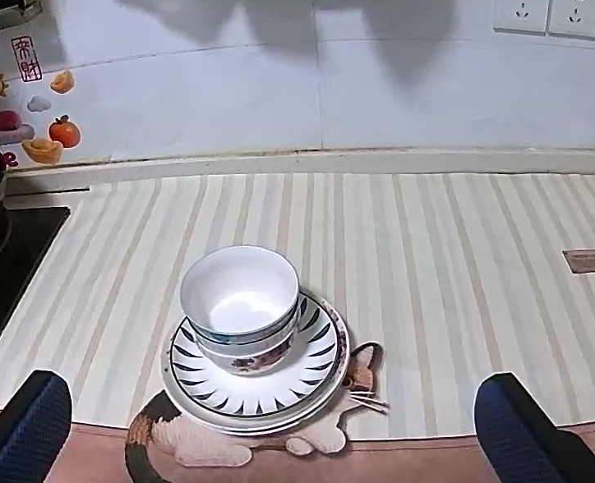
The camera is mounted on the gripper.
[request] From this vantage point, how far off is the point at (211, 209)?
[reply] 80.4 cm
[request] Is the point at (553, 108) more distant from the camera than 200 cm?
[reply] nope
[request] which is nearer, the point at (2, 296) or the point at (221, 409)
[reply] the point at (221, 409)
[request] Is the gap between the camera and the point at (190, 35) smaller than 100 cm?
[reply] yep
